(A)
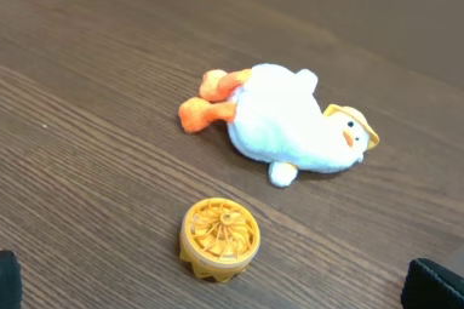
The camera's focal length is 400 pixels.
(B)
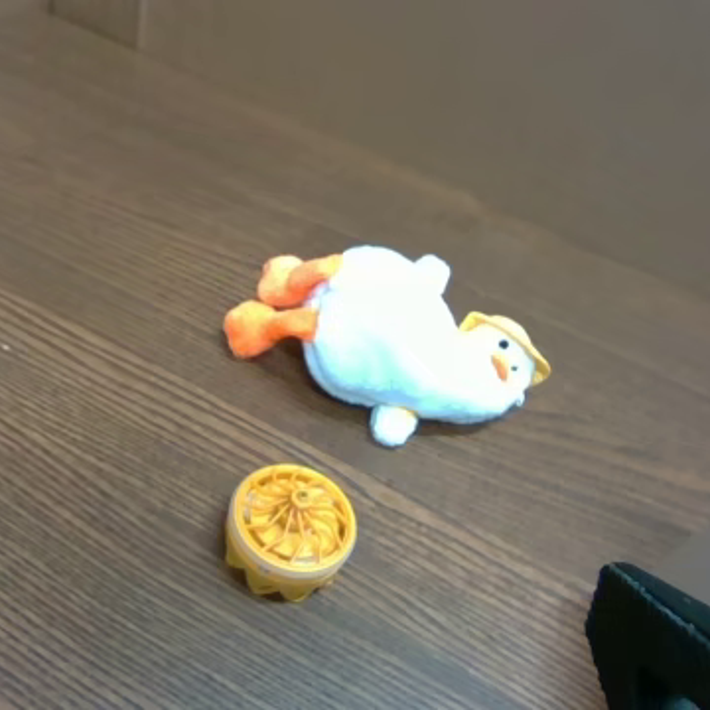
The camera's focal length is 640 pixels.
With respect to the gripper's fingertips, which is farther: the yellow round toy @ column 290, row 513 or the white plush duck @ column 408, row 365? white plush duck
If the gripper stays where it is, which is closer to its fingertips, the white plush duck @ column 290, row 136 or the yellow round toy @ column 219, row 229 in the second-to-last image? yellow round toy
